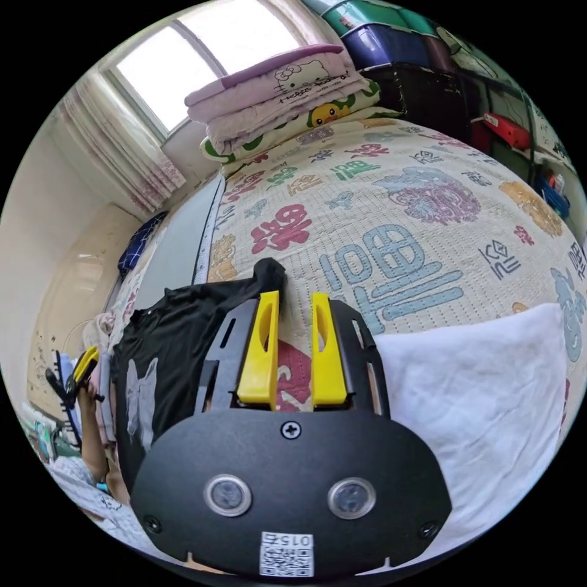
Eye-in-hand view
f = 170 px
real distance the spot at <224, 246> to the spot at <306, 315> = 32.0cm
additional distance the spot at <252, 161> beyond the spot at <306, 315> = 52.0cm
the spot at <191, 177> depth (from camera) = 127.1cm
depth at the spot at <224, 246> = 43.2cm
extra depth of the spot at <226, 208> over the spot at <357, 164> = 19.9cm
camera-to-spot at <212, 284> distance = 33.9cm
